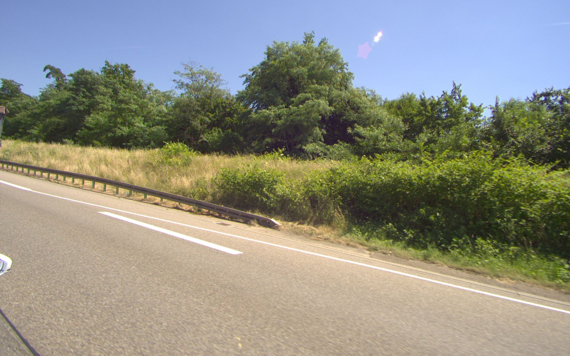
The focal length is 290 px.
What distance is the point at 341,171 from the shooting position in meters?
12.5

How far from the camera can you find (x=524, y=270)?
7498 millimetres

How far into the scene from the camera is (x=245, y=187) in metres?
14.2

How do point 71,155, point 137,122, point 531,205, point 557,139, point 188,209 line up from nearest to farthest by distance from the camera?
point 531,205 → point 188,209 → point 557,139 → point 71,155 → point 137,122

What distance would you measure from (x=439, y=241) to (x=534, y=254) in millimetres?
2369

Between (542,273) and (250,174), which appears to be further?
(250,174)

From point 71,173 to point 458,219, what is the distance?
21.9m

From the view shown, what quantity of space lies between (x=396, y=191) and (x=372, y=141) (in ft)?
51.7

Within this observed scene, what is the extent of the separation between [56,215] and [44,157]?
28.2 m

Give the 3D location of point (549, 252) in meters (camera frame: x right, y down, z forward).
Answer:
(7.41, 1.81, 8.25)

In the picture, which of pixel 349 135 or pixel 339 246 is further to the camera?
pixel 349 135

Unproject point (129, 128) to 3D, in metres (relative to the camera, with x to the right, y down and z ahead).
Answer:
(-21.22, -7.50, 39.64)

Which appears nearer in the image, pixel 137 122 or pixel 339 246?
pixel 339 246

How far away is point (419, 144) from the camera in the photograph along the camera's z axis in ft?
79.3

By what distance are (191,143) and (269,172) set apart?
2992 cm

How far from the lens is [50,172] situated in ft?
68.3

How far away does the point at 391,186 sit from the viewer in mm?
10685

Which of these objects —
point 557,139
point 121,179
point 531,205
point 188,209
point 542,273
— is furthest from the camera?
point 121,179

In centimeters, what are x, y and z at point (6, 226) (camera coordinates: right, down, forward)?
(-582, 81, 610)

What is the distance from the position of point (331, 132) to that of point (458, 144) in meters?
14.0

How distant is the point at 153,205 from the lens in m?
13.6

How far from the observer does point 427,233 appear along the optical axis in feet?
30.3

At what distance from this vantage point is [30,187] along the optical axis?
48.9ft
